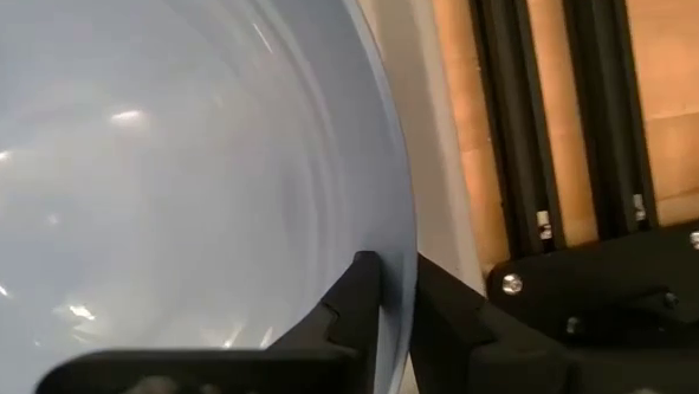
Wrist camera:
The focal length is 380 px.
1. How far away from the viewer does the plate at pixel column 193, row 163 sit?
The scene depth at the plate at pixel column 193, row 163 is 147 millimeters.
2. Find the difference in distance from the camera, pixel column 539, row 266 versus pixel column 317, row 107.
Pixel column 539, row 266 is more remote from the camera than pixel column 317, row 107 by 32 millimeters.
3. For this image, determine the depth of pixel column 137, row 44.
From the lens, pixel column 137, row 44 is about 141 millimeters away.
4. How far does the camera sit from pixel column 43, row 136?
Pixel column 43, row 136 sits 145 millimeters from the camera.
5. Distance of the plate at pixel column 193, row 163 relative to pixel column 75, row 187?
The Euclidean distance from pixel column 75, row 187 to the plate at pixel column 193, row 163 measures 47 millimeters.
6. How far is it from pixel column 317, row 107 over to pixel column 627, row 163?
The actual distance between pixel column 317, row 107 and pixel column 627, row 163 is close to 140 millimeters.
